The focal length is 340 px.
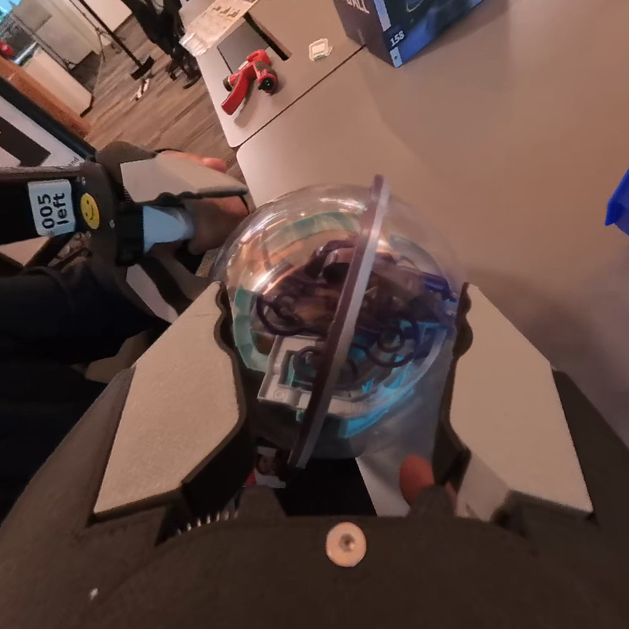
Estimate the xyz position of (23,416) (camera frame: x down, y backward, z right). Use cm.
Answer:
(9.0, -32.5, -25.2)

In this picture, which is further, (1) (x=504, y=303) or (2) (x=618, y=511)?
(1) (x=504, y=303)

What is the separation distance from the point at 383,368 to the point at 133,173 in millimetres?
202

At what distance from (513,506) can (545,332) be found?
0.201 m

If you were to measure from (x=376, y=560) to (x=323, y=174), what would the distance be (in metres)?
0.426

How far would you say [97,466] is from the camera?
68 millimetres

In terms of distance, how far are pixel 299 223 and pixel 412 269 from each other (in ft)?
0.173

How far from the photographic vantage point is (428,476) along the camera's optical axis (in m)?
0.209

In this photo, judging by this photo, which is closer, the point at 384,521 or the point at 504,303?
the point at 384,521

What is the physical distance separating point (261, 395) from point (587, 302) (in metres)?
0.218

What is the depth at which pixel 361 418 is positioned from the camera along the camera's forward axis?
5.66 inches

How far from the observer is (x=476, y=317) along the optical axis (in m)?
0.104

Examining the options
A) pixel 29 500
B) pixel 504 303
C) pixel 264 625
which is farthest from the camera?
pixel 504 303

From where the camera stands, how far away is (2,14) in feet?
16.000

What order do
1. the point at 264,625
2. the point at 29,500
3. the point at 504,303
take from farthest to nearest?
the point at 504,303 → the point at 29,500 → the point at 264,625

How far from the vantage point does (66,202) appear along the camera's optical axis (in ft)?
0.873

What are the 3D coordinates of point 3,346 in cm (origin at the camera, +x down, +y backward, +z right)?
(3.1, -36.6, -30.3)

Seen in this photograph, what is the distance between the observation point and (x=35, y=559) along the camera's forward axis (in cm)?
5.6

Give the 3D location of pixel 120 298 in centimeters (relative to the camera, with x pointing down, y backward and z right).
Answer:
(-1.9, -43.6, -23.2)

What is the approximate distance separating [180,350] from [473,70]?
445mm

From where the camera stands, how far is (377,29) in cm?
41.6

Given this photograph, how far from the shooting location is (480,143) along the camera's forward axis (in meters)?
0.312

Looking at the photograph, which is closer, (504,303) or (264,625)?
(264,625)
